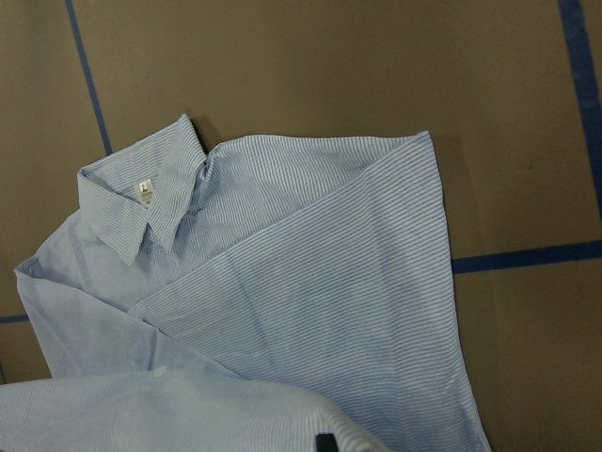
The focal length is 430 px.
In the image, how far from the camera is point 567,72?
0.766 feet

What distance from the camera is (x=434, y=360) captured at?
29.7cm

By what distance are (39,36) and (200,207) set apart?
0.276 m

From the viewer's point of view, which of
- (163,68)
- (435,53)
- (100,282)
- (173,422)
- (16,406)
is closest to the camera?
(435,53)

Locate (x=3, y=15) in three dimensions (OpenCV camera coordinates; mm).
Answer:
(-339, -237, 489)

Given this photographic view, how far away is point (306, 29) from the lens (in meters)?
0.305

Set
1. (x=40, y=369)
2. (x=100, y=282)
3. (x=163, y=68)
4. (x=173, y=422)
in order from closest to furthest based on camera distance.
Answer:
(x=173, y=422), (x=163, y=68), (x=100, y=282), (x=40, y=369)

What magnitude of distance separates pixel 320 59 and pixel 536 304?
0.212m

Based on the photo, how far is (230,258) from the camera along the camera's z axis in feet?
1.226

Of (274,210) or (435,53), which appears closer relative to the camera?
(435,53)

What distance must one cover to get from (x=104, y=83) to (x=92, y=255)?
18.5 cm

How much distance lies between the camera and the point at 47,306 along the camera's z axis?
21.44 inches

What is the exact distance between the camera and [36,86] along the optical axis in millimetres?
480

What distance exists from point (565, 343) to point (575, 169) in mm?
102

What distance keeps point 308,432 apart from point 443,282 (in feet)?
0.414

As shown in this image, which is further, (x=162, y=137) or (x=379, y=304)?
(x=162, y=137)

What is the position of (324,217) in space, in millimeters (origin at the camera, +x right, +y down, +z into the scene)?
(16, -5, 320)

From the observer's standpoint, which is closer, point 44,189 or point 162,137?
point 162,137

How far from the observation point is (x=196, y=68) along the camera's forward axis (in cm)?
36.2

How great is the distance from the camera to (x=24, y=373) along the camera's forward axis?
62.0 centimetres

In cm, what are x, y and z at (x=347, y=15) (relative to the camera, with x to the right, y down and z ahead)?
(3.0, -13.8, 28.8)

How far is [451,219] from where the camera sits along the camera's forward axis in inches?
10.95

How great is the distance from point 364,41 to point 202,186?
0.575ft
